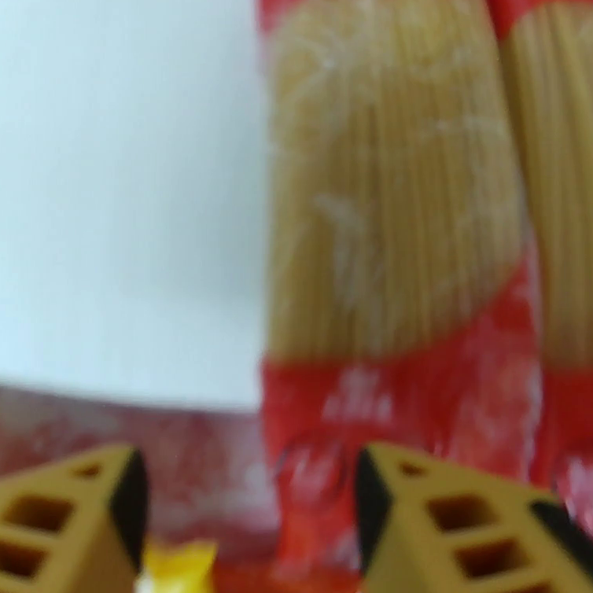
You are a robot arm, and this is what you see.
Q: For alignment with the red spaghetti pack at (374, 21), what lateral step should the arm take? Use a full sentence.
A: The TCP must translate sideways to align with the red spaghetti pack at (374, 21), by 0.033 meters to the right.
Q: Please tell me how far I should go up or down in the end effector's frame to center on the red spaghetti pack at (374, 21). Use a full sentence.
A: On the wrist cam picture, the red spaghetti pack at (374, 21) is away from where the fingers aim, vertically, by 0.071 meters up.
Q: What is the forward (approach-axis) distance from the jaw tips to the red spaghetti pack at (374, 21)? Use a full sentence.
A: The forward offset of the red spaghetti pack at (374, 21) from the gripper's fingertips along the gripper's pointing direction is 0.094 meters.
